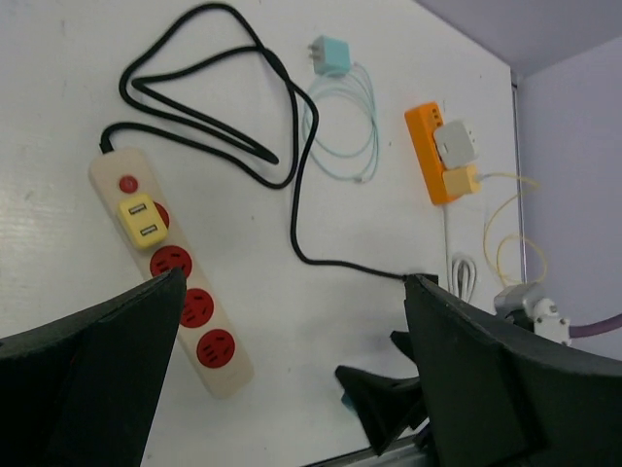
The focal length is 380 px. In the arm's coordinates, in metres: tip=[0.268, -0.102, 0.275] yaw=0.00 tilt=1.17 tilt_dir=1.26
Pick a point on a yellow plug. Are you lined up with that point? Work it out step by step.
Yellow plug: pixel (139, 216)
Spot straight below the gripper: (143, 294)
Gap right in the picture ≈ -0.024 m
Gap up in the picture ≈ 0.057 m
Picture right, in the arm's axes = (cos(yaw), sin(yaw)) = (cos(0.00), sin(0.00)) = (1.000, 0.000)
Picture up, in the arm's axes = (-sin(yaw), cos(yaw)) = (0.000, 1.000)
Move = gap right × picture right + gap up × picture up = -0.024 × (1.000, 0.000) + 0.057 × (0.000, 1.000) = (-0.024, 0.057) m
New position = tip + move = (0.268, -0.102) + (-0.024, 0.057) = (0.244, -0.045) m
Length of the move = √((-0.024)² + 0.057²) = 0.062 m
Lined up (within 0.02 m)? 0.062 ≥ 0.02, so no
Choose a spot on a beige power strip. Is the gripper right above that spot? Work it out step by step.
Beige power strip: pixel (121, 174)
Spot straight below the gripper: (143, 294)
Gap right in the picture ≈ -0.033 m
Gap up in the picture ≈ 0.102 m
Picture right, in the arm's axes = (cos(yaw), sin(yaw)) = (cos(0.00), sin(0.00)) = (1.000, 0.000)
Picture up, in the arm's axes = (-sin(yaw), cos(yaw)) = (0.000, 1.000)
Move = gap right × picture right + gap up × picture up = -0.033 × (1.000, 0.000) + 0.102 × (0.000, 1.000) = (-0.033, 0.102) m
New position = tip + move = (0.268, -0.102) + (-0.033, 0.102) = (0.235, 0.000) m
Length of the move = √((-0.033)² + 0.102²) = 0.107 m
Lined up (within 0.02 m)? 0.107 ≥ 0.02, so no
